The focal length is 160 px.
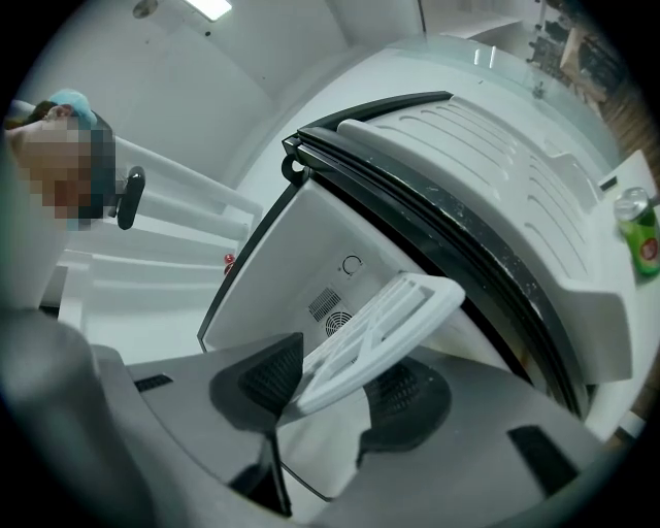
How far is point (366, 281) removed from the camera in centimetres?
33.9

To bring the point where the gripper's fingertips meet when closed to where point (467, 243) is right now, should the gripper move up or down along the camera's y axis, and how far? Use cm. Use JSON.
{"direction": "up", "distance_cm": 6.3}

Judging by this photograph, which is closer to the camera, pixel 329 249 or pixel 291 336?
pixel 291 336

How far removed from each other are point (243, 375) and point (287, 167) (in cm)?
20.1

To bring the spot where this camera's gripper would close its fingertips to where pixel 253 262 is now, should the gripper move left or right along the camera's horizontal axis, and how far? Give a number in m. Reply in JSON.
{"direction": "left", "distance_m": 0.107}

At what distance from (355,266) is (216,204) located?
4.973 feet

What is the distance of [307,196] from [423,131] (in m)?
0.165

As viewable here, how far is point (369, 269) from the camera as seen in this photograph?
0.339 metres

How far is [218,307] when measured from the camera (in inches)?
9.11

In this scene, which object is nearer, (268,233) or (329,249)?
(268,233)

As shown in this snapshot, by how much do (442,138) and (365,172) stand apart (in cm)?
13.2

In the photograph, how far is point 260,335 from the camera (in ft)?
1.265

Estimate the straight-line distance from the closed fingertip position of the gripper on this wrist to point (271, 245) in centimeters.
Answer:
15.4

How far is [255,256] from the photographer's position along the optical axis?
20.7cm

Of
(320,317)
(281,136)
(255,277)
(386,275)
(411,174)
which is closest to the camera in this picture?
(411,174)

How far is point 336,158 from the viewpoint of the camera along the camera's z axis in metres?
0.118

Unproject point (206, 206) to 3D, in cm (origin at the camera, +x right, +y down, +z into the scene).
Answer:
(-113.5, -49.4, 115.3)

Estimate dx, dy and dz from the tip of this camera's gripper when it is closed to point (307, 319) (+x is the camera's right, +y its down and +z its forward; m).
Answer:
(-0.054, 0.099, 0.282)

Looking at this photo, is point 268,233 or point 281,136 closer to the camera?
point 268,233

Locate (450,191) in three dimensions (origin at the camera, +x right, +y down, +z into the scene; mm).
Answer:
(81, -47, 86)

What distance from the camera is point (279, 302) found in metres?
0.352

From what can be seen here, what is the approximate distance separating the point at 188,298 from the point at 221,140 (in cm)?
150.9

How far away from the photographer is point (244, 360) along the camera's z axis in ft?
0.207

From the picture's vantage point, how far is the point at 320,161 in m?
0.125

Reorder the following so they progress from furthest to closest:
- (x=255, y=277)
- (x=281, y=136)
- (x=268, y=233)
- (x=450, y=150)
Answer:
1. (x=281, y=136)
2. (x=255, y=277)
3. (x=268, y=233)
4. (x=450, y=150)

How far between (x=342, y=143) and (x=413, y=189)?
0.235ft

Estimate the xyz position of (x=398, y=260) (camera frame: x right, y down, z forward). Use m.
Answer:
(0.060, 0.000, 0.133)
